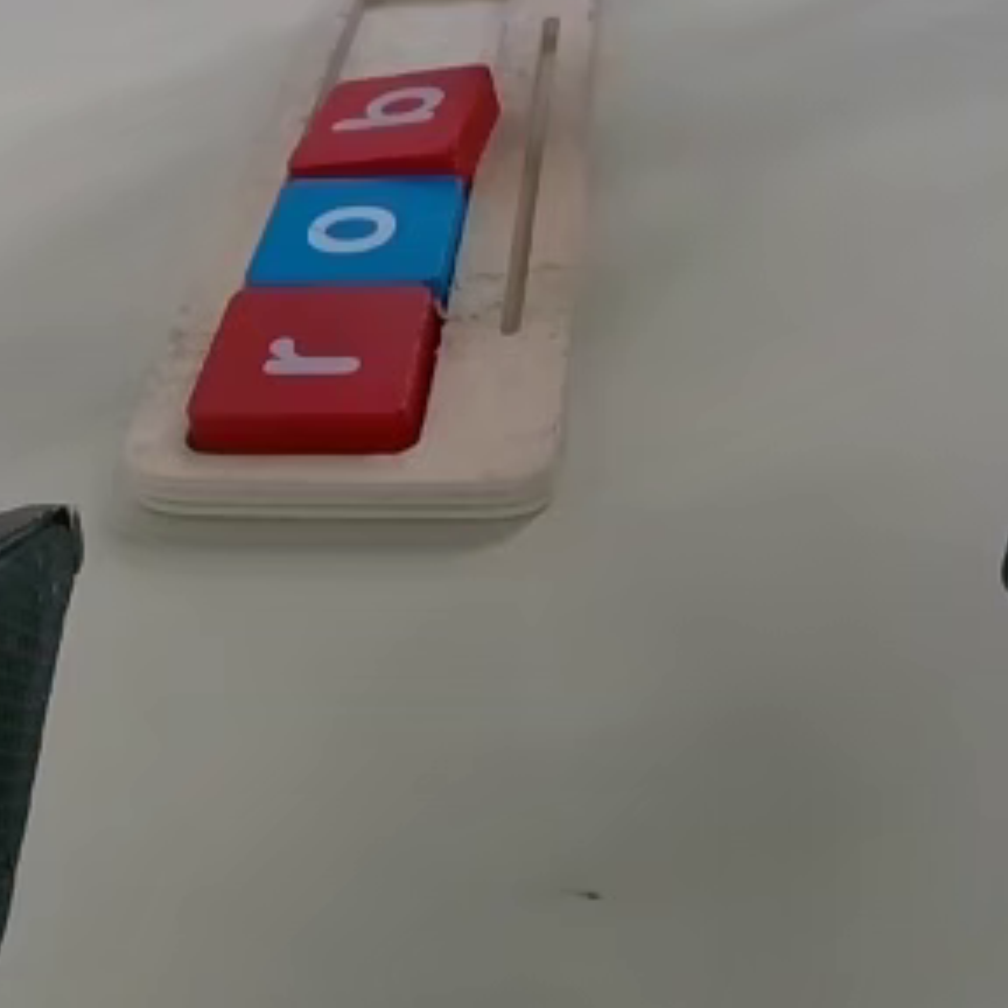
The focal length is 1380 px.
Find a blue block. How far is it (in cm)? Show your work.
Location: (344, 232)
Edges: (267, 226), (459, 240)
Apparent size = √((459 − 267)² + (240 − 226)²) = 193 px
Actual size ≈ 3.4 cm
Distance = focal length × actual size / apparent size = 1380 × 3.4 / 193 = 24.3 cm
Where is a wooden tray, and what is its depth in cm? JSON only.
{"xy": [484, 460], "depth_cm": 19.4}
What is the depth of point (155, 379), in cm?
22.1
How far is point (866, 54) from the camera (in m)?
0.284
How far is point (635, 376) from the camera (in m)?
0.212
